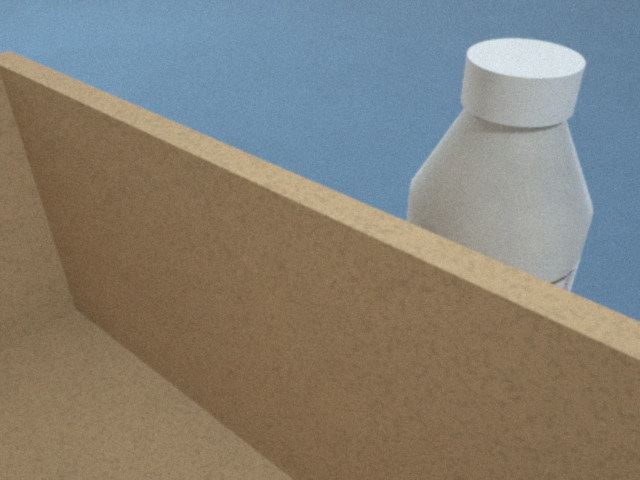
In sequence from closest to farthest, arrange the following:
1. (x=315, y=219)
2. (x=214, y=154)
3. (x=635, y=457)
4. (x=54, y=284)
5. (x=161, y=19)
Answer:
(x=635, y=457)
(x=315, y=219)
(x=214, y=154)
(x=54, y=284)
(x=161, y=19)

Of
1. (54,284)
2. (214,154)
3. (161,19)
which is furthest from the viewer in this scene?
(161,19)

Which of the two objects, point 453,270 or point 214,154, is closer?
point 453,270

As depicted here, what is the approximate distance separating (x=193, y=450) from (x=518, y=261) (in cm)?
13.5

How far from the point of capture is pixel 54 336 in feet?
0.897

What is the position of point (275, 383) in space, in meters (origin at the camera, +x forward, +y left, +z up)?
(0.192, 0.014, -0.044)

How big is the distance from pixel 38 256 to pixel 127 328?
5.0 centimetres

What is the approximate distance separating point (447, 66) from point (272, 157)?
220 mm

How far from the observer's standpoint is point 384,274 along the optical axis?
135mm

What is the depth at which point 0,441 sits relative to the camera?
22.9 centimetres

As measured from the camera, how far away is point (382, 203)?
36.5 centimetres

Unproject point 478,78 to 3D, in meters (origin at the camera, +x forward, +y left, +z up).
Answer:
(0.159, -0.041, 0.041)

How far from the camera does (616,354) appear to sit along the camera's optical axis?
0.105 meters

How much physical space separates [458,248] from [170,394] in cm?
15.9

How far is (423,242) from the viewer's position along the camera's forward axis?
0.130m

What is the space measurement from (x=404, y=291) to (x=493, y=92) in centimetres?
6.0

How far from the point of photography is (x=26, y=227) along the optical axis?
0.252 m

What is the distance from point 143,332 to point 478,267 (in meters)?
0.162

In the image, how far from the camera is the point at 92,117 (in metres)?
0.191

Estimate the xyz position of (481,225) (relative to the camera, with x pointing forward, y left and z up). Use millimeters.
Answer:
(167, -44, 4)

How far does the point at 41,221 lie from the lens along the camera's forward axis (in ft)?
0.842

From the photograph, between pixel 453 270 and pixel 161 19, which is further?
pixel 161 19
